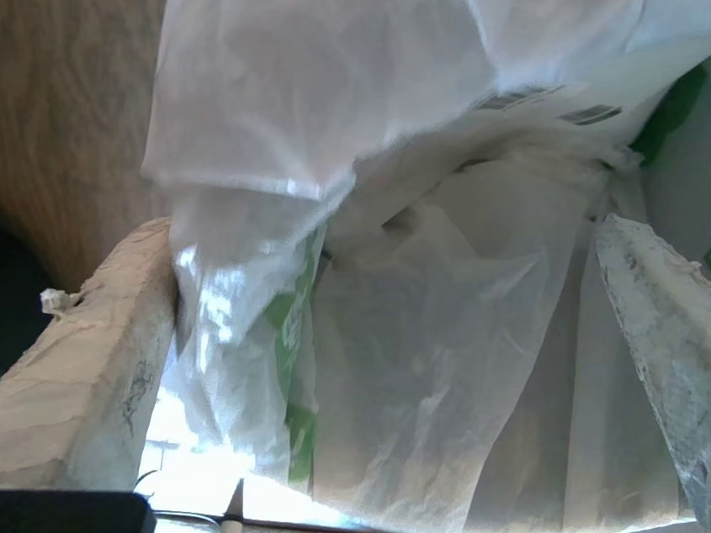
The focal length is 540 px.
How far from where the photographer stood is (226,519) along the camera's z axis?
1006 mm

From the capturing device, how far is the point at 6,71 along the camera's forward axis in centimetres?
40.5

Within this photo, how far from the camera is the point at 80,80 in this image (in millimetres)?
411

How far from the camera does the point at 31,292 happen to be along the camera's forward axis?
43.8 cm

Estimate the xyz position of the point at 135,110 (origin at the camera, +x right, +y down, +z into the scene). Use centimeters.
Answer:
(-17.7, -12.5, 43.1)

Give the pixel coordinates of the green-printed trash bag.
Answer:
(453, 313)

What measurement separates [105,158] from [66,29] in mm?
111

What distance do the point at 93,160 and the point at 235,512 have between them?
30.42 inches

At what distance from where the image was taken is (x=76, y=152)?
1.500 feet

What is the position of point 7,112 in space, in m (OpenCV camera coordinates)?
(-0.280, -0.124, 0.428)

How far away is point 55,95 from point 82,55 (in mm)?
46

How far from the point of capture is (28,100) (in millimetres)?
422

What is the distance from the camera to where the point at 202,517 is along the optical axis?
3.262 ft

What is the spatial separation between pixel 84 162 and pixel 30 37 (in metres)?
0.109

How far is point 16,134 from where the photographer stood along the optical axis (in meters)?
0.442
